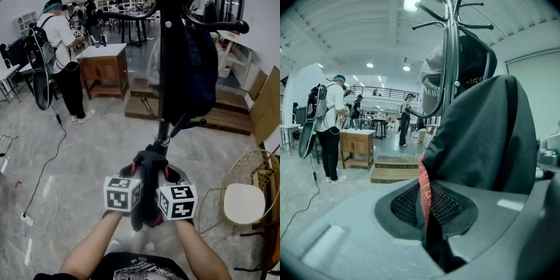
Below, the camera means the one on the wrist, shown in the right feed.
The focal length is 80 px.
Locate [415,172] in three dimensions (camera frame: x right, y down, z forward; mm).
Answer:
(-94, 645, 1573)

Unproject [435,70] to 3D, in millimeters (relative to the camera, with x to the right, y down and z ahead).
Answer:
(43, -205, 198)

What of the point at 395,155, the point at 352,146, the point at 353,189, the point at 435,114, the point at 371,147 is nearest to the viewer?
the point at 435,114

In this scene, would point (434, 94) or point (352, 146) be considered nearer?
point (434, 94)

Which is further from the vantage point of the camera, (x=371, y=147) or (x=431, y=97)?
(x=371, y=147)

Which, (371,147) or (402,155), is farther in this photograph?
(402,155)

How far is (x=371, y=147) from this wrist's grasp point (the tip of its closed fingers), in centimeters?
179.4

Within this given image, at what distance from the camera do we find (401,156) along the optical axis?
1929 mm

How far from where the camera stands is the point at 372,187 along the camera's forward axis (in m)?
1.10

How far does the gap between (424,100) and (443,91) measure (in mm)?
119

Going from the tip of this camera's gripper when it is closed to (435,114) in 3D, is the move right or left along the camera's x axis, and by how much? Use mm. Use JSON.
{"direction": "right", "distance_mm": 30}

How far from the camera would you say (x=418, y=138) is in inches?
121.94

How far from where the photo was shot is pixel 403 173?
1502 mm

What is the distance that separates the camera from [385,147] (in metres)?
2.33

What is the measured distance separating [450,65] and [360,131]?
1.81 m

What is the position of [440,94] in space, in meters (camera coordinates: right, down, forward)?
(0.048, -0.106, 0.176)

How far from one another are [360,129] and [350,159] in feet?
2.37

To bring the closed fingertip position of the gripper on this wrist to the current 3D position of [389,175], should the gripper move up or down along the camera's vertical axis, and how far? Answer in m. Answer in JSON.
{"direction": "down", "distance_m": 0.581}

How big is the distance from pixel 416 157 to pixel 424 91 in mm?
1850

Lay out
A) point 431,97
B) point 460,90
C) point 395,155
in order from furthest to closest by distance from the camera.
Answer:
point 395,155, point 431,97, point 460,90

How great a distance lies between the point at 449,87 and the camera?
0.495ft

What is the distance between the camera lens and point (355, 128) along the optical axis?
153.2 centimetres

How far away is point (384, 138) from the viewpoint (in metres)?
3.22

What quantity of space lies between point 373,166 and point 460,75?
6.453 feet

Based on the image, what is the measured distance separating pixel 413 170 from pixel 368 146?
1.00 meters

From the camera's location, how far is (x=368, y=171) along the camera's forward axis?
4.727 feet

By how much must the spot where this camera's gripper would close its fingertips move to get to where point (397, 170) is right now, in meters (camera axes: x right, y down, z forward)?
(-0.456, 0.553, 1.425)
